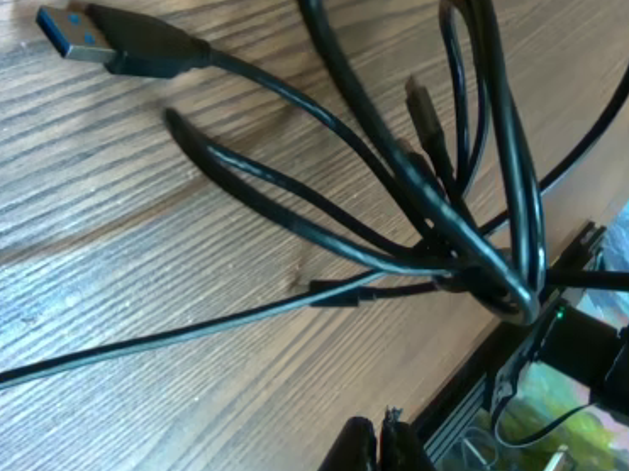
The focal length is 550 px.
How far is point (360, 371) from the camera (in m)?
0.333
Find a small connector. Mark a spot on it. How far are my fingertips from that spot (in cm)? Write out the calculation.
Where the fingertips would meet: at (379, 445), depth ≈ 9.5 cm
Small connector: at (109, 36), depth ≈ 13.4 cm
Ahead = object depth − fingertip depth = 13.4 − 9.5 = 3.9 cm
Right of the fingertips ≈ -6.7 cm
Down from the fingertips ≈ -8.7 cm
Straight-line distance = √(ahead² + right² + down²) = √(3.9² + (-6.7)² + (-8.7)²) = 11.7 cm
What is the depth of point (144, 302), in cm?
18.5
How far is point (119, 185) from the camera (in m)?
0.160
